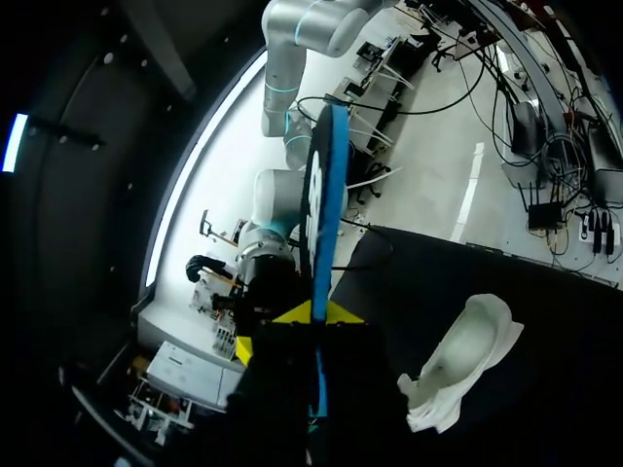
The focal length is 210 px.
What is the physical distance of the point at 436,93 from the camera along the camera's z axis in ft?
6.67

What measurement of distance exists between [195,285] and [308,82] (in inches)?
168.35

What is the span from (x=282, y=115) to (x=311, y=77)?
352.0 cm

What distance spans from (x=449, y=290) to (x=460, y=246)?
3.59 inches

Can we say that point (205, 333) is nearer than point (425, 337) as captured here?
No

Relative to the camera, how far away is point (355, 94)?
269.6 centimetres

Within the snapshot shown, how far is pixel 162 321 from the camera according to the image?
9.106 feet

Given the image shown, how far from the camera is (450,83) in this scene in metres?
1.79

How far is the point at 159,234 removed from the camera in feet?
8.21

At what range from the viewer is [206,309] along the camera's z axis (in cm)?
329.7

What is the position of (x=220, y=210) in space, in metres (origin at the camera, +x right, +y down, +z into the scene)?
(-1.530, -0.298, 3.036)

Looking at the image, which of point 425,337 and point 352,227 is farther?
point 352,227

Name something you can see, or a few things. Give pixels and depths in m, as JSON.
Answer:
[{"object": "insole", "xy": [324, 214], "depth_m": 0.074}]

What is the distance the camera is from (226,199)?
303.2 centimetres

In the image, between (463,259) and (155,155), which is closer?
(463,259)

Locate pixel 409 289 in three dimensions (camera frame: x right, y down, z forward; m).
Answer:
(0.213, 0.137, 0.419)

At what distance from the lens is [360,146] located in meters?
3.32

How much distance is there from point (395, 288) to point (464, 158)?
1528mm
